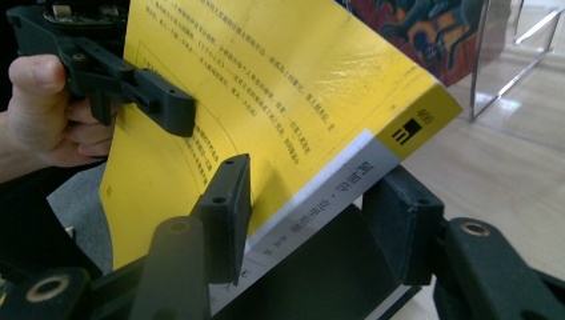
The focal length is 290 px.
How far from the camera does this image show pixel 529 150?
22.2 centimetres

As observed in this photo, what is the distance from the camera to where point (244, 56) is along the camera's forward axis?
0.129 m

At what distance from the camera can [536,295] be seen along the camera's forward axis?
0.158 feet

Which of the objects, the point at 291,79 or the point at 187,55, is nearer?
the point at 291,79

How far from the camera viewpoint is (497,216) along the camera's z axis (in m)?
0.198

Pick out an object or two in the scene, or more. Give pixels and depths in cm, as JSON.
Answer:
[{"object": "yellow cover", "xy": [267, 80], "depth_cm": 12.1}]

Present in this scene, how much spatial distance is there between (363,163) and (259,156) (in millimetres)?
47

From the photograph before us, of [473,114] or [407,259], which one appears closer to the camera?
[407,259]

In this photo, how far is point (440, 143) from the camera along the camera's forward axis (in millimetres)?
253

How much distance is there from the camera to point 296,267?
180mm

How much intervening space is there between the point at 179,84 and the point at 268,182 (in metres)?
0.087

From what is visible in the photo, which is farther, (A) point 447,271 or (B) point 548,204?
(B) point 548,204

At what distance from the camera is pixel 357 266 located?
0.553ft

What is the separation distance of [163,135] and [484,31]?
22.6cm

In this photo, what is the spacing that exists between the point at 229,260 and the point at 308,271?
0.114 meters

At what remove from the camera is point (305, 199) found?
0.324 ft

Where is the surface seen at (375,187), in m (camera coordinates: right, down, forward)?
(0.028, 0.008, 0.088)

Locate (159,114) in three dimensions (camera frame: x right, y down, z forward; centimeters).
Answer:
(-6.7, -2.5, 15.7)
